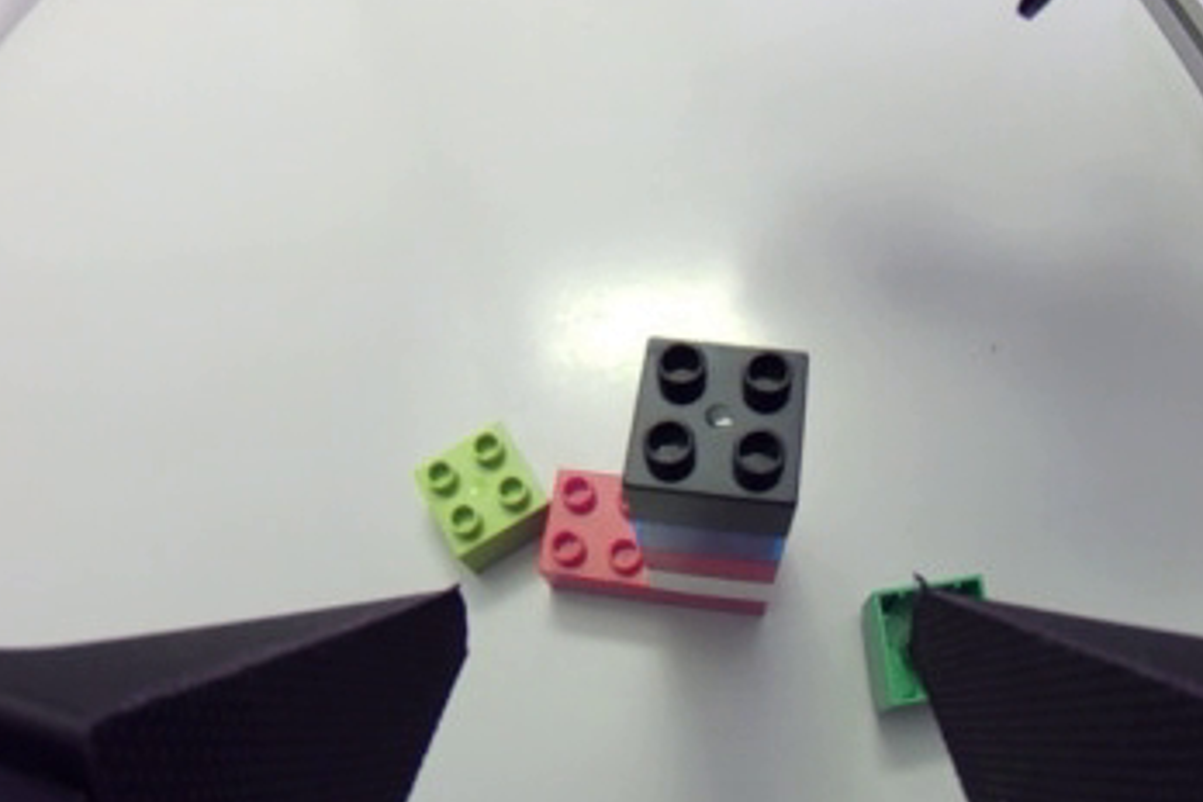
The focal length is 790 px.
Edge to edge, the green brick located at (485, 496) spans 1.2 in.
